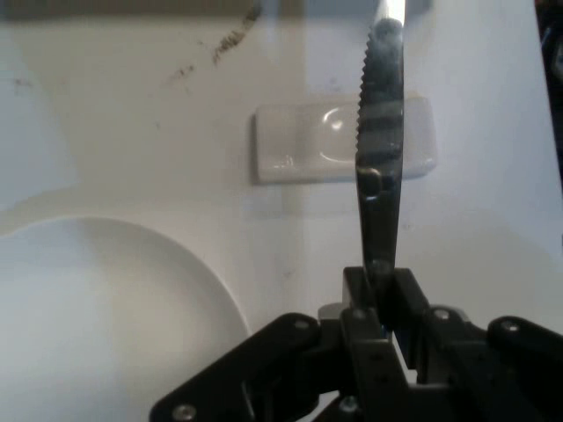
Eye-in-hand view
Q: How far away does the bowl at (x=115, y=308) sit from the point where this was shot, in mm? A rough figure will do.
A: 300 mm
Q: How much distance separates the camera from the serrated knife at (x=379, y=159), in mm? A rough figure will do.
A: 167 mm
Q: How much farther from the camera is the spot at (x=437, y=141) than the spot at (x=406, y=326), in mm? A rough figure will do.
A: 173 mm
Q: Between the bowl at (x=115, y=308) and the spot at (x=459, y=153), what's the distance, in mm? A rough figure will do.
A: 221 mm
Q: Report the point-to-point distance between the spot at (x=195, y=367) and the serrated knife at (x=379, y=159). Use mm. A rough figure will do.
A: 185 mm
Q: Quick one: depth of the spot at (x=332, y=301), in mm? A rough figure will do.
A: 311 mm
